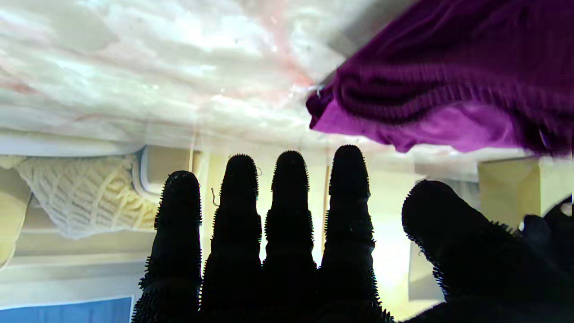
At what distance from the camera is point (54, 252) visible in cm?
41.9

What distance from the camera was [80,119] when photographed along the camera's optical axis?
35.3 cm

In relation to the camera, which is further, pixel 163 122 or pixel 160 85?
pixel 163 122

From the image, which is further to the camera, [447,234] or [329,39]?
[329,39]

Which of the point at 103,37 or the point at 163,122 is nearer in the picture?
the point at 103,37

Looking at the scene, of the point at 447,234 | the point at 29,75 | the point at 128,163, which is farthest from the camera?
the point at 128,163

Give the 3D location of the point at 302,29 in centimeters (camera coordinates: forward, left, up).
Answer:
(14.4, -1.1, 7.9)

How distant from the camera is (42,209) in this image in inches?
17.06

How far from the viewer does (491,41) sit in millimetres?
126

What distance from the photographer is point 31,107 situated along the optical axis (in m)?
0.311

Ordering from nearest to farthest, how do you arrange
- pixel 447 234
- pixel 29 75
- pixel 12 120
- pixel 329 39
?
pixel 447 234, pixel 329 39, pixel 29 75, pixel 12 120

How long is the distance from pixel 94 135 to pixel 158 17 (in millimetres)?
421

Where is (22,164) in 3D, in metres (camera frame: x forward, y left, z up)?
(0.449, 0.487, 0.000)

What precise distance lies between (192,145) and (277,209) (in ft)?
1.412

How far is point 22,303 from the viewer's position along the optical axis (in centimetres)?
38.6

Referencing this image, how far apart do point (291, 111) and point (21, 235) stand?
50.1cm

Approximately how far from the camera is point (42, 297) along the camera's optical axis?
1.308ft

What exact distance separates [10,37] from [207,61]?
133 millimetres

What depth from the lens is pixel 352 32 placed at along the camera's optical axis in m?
0.145

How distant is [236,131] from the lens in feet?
1.223

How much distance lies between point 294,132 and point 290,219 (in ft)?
0.879

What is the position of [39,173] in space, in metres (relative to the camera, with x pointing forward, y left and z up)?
(0.456, 0.460, -0.017)

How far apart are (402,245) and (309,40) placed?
30.37 inches
